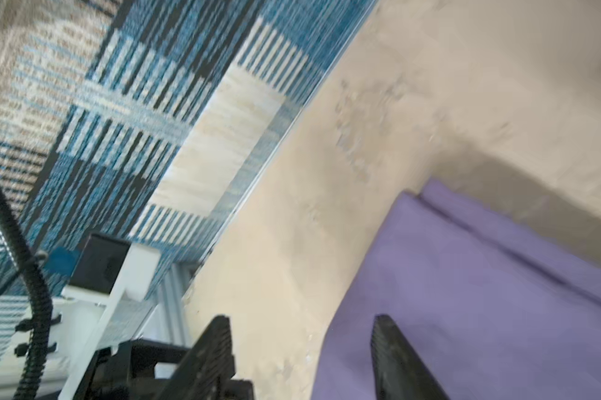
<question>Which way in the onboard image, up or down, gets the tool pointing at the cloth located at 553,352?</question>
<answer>Down</answer>
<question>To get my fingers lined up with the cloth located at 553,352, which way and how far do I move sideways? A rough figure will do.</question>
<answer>Right by 0.16 m</answer>
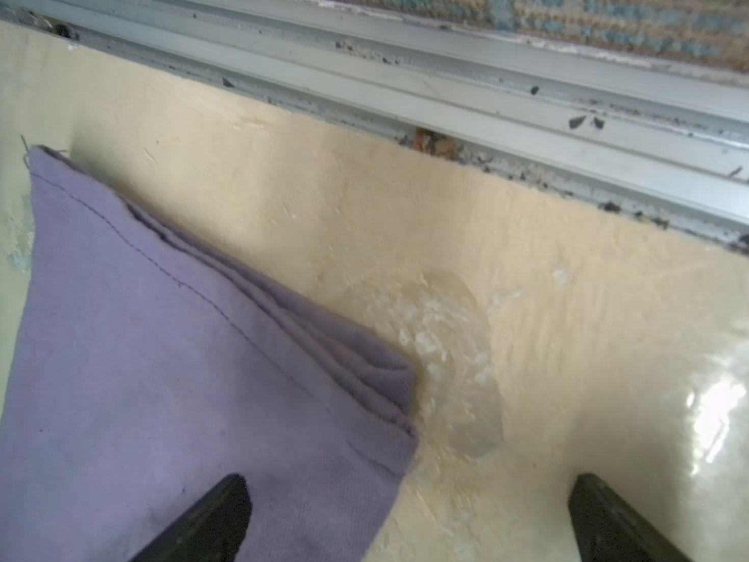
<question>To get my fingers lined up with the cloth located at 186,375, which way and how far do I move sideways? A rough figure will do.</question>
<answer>Left by 0.09 m</answer>
